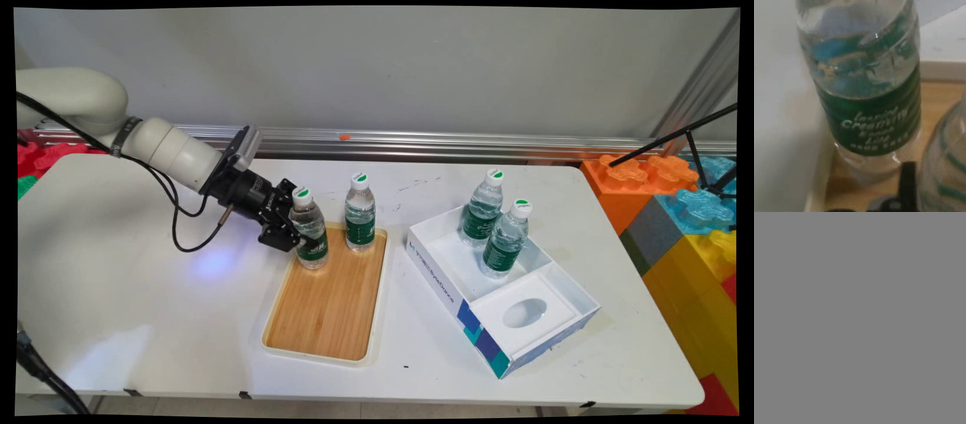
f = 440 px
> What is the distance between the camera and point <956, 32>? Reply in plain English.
The depth is 37.3 centimetres.
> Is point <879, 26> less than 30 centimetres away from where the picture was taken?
Yes
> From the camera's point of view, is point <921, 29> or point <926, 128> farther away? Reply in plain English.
That would be point <921, 29>.
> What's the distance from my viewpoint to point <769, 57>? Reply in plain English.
The depth is 37.7 centimetres.
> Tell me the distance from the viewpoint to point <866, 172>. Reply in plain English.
Roughly 28.9 centimetres.
